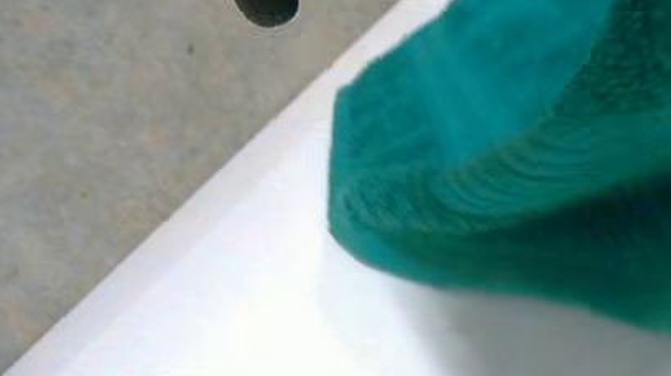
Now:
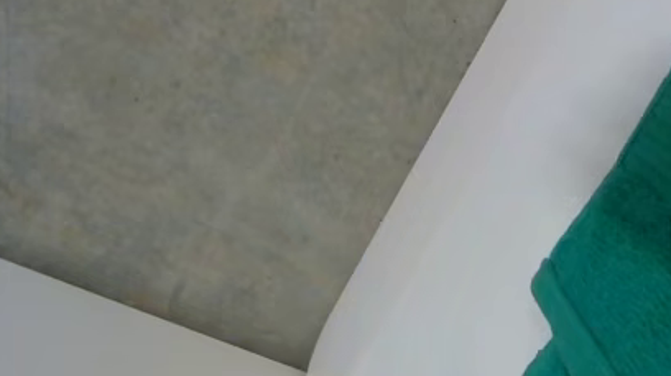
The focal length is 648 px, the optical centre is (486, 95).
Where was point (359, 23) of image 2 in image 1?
[152, 70]
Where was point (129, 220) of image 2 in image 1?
out of view
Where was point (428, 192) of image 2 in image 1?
[164, 251]
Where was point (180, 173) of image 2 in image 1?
out of view
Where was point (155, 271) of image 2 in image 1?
out of view
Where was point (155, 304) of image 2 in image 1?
out of view
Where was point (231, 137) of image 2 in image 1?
out of view
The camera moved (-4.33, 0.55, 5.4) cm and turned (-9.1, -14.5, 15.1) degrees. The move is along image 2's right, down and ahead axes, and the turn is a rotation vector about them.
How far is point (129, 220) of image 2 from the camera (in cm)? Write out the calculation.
Match in image 1: out of view, so can't triangulate
Depth ≈ 57.0 cm
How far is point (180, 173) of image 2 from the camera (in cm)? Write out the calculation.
Match in image 1: out of view, so can't triangulate
Depth ≈ 57.3 cm
